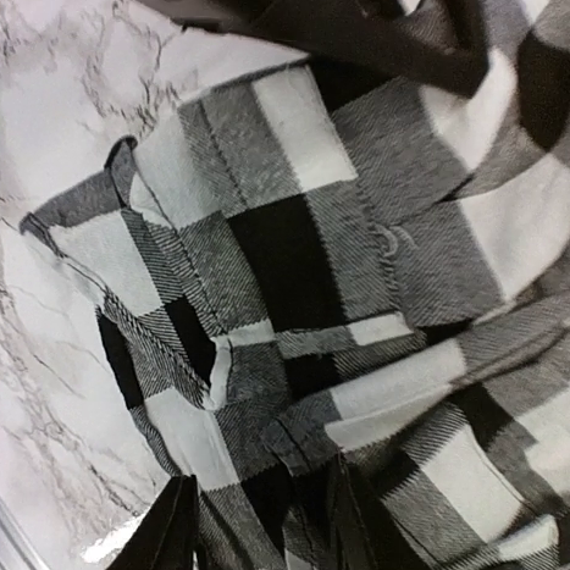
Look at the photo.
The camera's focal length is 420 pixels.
What is the distance that the fingertips are from the shirt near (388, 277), in cm?
=> 6.8 cm
